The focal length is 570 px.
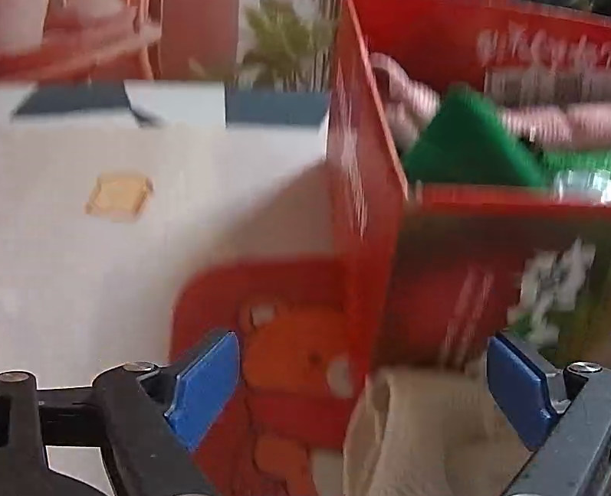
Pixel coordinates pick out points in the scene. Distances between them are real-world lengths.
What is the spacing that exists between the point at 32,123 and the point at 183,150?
0.473ft

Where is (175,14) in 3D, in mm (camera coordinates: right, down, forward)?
(-180, -308, 709)

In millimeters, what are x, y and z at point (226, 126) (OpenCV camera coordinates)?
(-64, -96, 448)

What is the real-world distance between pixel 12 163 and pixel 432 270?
33.8cm

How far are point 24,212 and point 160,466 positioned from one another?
32.5cm

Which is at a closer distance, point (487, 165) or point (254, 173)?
point (487, 165)

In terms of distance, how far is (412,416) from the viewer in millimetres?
200

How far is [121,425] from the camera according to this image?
3.30 inches

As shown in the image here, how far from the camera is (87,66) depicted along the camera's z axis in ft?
2.215

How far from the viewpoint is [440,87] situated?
377mm

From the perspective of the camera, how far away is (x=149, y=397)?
0.092 metres

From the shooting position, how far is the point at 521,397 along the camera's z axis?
10.7 centimetres

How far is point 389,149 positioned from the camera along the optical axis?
0.618ft

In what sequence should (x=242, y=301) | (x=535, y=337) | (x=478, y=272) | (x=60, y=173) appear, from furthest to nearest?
1. (x=60, y=173)
2. (x=242, y=301)
3. (x=535, y=337)
4. (x=478, y=272)

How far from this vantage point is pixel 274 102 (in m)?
0.490

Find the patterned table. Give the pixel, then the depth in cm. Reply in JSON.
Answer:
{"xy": [11, 239], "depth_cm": 32.7}

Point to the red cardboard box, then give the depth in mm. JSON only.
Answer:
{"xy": [602, 270], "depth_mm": 189}

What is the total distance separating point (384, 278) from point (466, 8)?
237mm

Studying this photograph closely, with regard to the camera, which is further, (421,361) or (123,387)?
(421,361)
